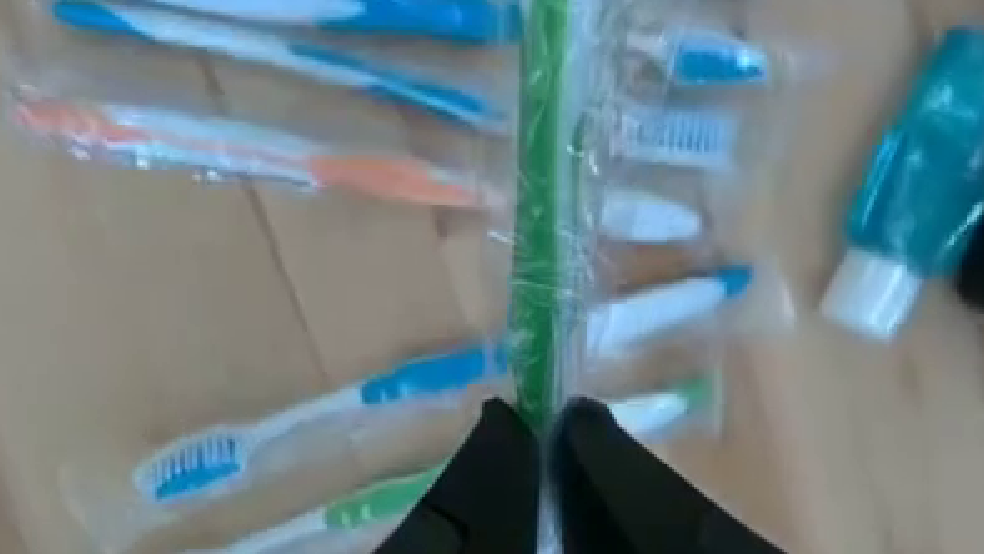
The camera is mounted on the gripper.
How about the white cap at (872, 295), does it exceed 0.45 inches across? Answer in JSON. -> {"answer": true}
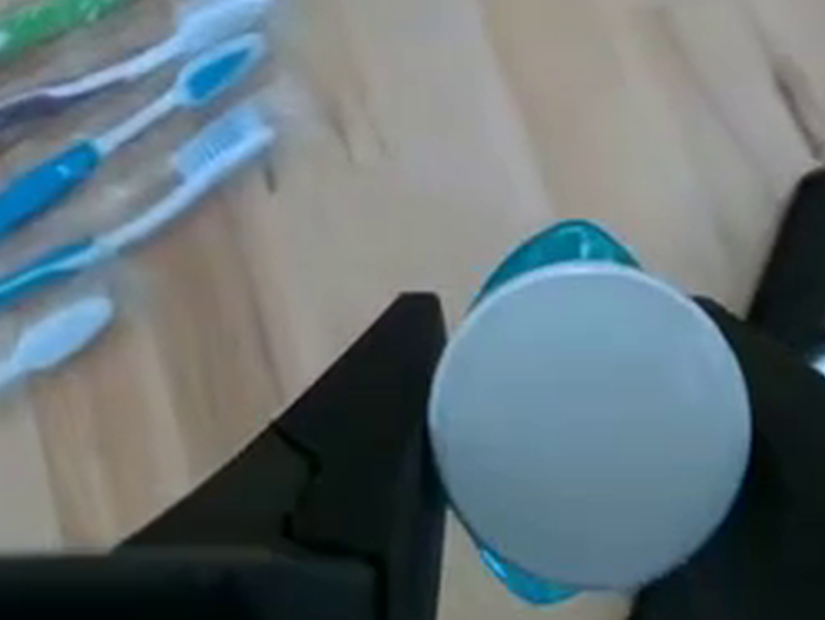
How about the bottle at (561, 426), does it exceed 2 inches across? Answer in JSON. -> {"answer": false}
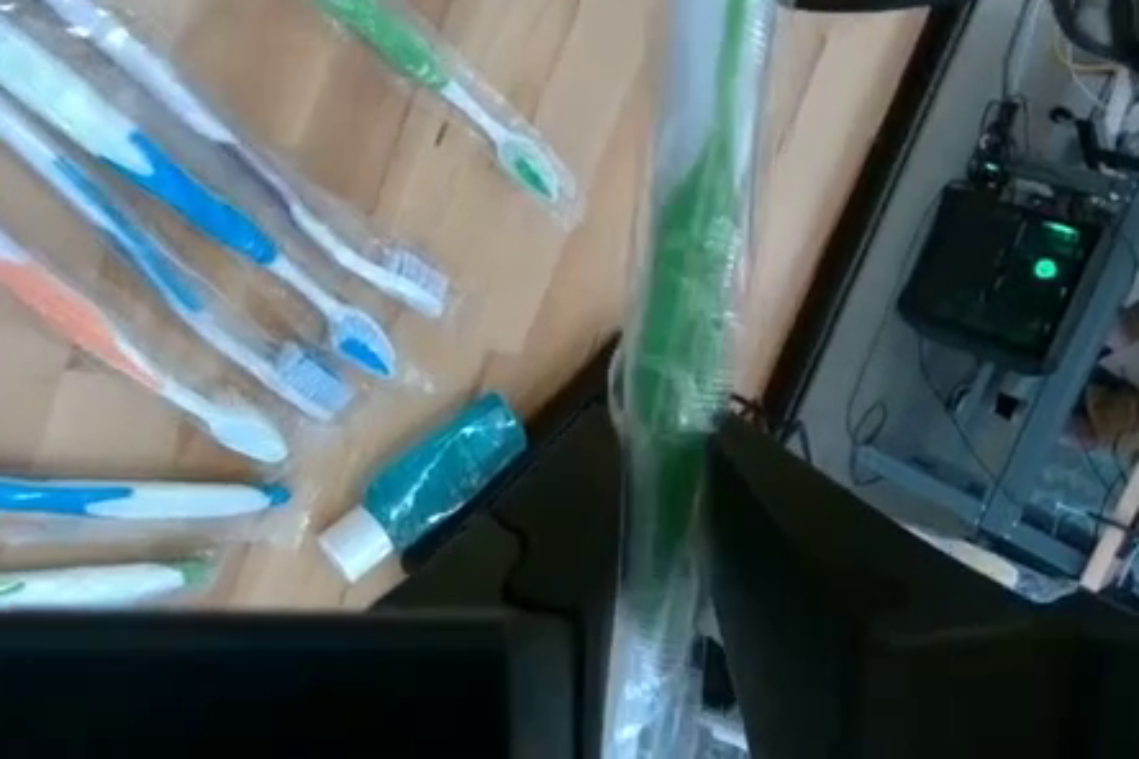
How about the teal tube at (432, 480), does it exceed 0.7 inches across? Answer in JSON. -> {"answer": true}
